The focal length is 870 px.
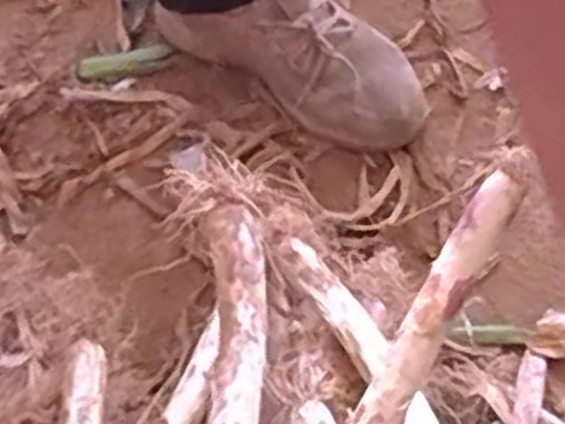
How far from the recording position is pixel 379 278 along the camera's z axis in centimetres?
51.8

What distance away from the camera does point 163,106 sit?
74.0cm

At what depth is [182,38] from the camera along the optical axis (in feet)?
2.50

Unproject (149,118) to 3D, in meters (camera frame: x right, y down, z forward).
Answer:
(-0.104, -0.076, 0.737)

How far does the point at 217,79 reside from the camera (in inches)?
29.49

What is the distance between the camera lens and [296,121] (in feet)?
2.36

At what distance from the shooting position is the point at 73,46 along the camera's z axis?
787 mm

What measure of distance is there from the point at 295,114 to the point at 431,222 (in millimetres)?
155

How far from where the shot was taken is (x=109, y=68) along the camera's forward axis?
77.0 cm

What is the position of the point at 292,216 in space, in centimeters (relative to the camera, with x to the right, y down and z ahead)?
(0.8, 0.3, 54.0)

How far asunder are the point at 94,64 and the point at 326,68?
0.21m

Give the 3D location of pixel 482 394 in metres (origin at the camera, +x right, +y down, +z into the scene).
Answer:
(0.131, 0.120, 0.558)

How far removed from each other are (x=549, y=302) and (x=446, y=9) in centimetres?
30.3

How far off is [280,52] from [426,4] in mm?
165

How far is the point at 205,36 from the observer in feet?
2.44

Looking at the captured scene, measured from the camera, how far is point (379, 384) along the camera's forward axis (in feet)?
1.18

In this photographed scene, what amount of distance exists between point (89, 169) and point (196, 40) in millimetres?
139
